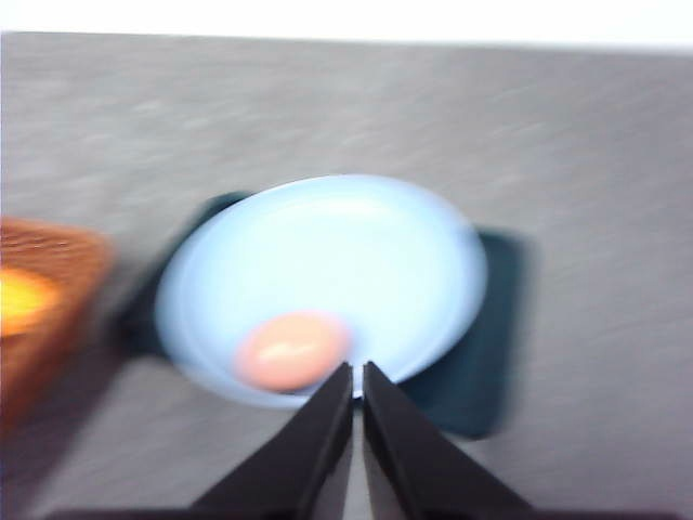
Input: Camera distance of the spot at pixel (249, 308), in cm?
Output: ~34.3 cm
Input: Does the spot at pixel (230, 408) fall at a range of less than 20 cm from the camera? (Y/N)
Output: N
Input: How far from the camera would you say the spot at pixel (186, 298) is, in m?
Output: ~0.335 m
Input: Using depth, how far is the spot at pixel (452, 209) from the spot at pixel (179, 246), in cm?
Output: ~22.8 cm
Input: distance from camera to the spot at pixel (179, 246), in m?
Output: ~0.392 m
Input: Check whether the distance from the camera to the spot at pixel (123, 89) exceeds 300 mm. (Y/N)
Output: Y
